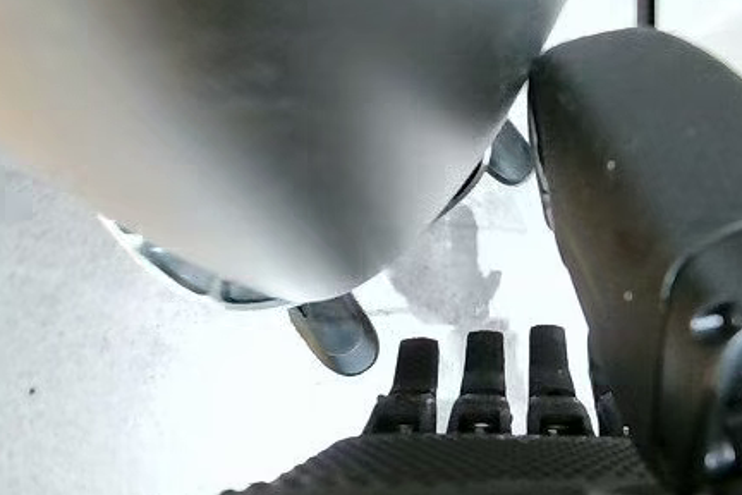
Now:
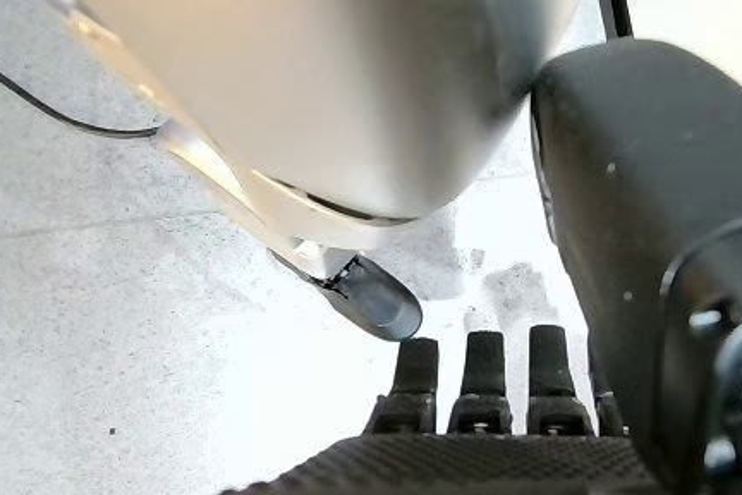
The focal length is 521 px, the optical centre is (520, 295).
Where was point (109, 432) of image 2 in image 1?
[27, 391]
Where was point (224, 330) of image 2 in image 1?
[177, 317]
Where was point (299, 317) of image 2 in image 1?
[258, 322]
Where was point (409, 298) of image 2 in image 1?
[368, 331]
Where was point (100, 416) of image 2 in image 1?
[24, 373]
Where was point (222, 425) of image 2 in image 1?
[144, 414]
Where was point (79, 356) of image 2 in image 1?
[24, 307]
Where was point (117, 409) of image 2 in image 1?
[43, 370]
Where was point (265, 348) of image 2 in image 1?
[213, 345]
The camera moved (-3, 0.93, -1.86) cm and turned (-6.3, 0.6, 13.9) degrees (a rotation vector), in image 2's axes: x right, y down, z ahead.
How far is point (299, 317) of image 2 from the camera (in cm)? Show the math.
Match in image 1: (258, 322)
Lens distortion: small
With the camera's turn undone = (258, 322) rotated by (6.3, -0.6, -13.9) degrees = (260, 328)
Parallax in x = 260 - 299 = -39 px
Pixels from centre = 260 - 520 = -260 px
Depth = (focal length * move right - pixels from centre * move ahead) / parallax = (521 * (-3) - (-260) * (-1.86)) / (-39) = (-1563 - 483.6) / (-39) = -2046.6 / (-39) = 52.5 cm
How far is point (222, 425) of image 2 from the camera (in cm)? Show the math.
Match in image 1: (144, 414)
Lens distortion: small
With the camera's turn undone = (144, 414) rotated by (6.3, -0.6, -13.9) degrees = (178, 441)
Parallax in x = 178 - 222 = -44 px
Pixels from centre = 178 - 520 = -342 px
Depth = (focal length * move right - pixels from centre * move ahead) / parallax = (521 * (-3) - (-342) * (-1.86)) / (-44) = (-1563 - 636.12) / (-44) = -2199.12 / (-44) = 50.0 cm
